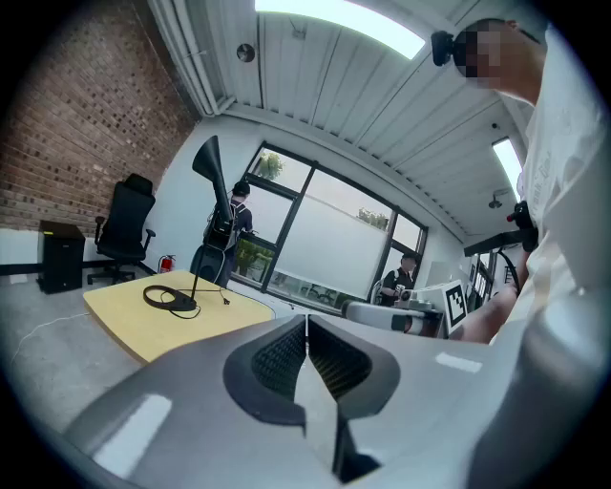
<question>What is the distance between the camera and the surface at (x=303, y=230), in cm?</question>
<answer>215</answer>
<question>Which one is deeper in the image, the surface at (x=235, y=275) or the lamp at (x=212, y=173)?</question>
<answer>surface at (x=235, y=275)</answer>
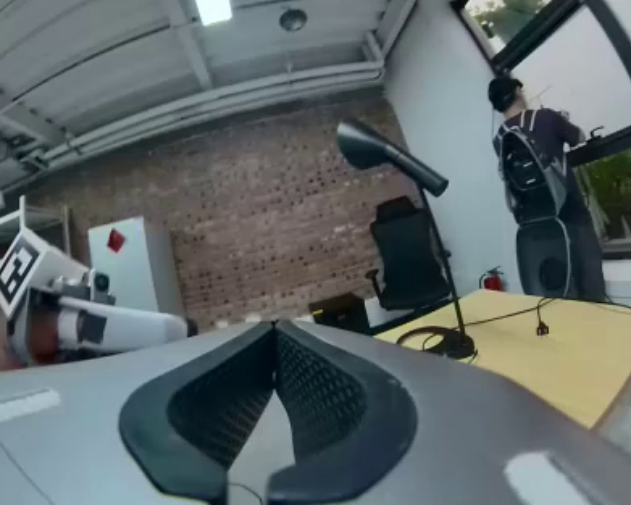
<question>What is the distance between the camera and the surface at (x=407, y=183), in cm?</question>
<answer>246</answer>
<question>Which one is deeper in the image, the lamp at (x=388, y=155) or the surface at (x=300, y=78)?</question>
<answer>surface at (x=300, y=78)</answer>
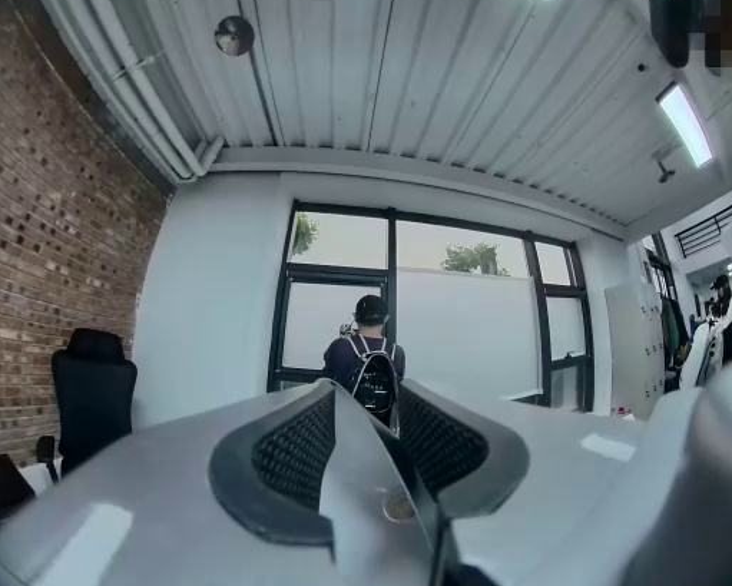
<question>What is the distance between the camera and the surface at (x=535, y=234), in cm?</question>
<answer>221</answer>
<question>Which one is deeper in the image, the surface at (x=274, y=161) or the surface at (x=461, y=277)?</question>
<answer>surface at (x=461, y=277)</answer>
